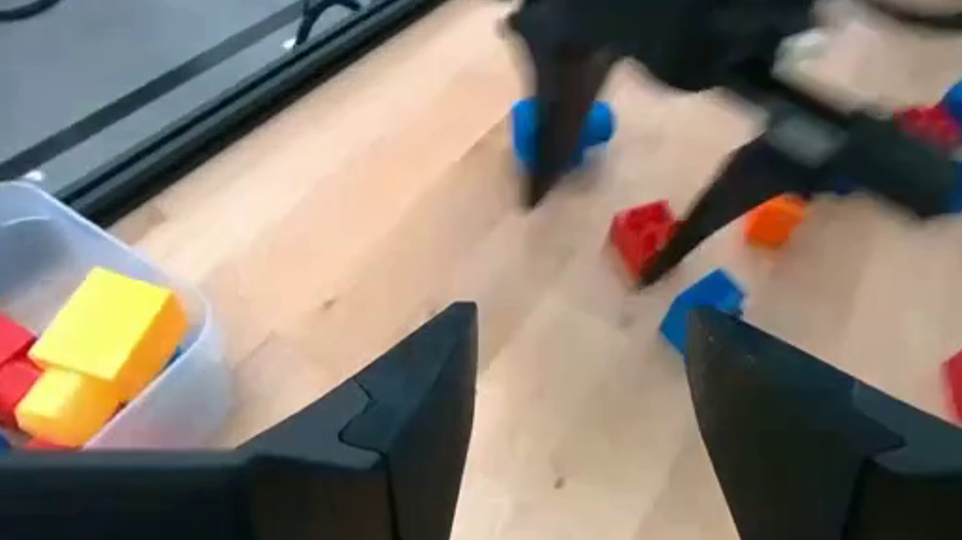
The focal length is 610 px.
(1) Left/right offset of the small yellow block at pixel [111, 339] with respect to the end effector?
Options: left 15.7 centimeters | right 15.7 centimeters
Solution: left 15.7 centimeters
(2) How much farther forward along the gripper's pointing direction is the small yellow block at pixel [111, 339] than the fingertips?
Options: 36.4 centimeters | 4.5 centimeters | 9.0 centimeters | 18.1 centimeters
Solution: 9.0 centimeters
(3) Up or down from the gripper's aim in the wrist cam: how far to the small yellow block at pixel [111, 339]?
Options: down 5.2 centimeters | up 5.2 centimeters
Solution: down 5.2 centimeters
